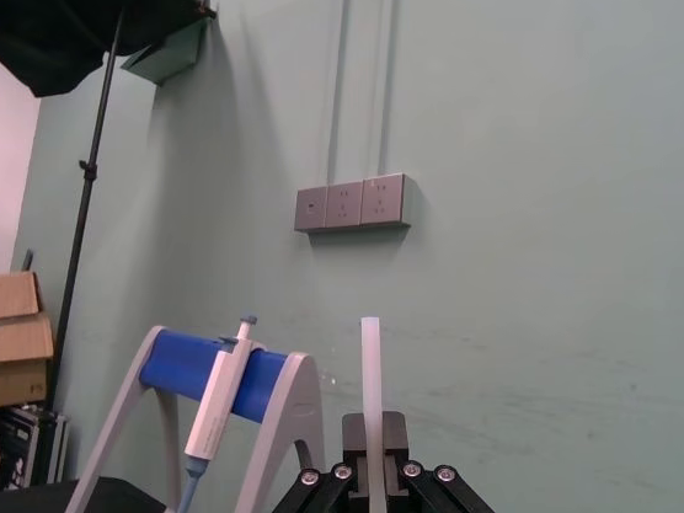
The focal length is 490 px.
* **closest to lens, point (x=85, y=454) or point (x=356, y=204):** point (x=356, y=204)
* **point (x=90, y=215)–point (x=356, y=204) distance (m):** 1.3
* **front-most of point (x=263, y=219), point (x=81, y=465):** point (x=263, y=219)
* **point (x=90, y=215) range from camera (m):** 1.8
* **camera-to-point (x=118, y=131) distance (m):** 1.8
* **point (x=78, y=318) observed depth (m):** 1.7
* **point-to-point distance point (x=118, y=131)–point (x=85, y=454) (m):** 1.1
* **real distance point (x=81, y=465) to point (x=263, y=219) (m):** 1.1
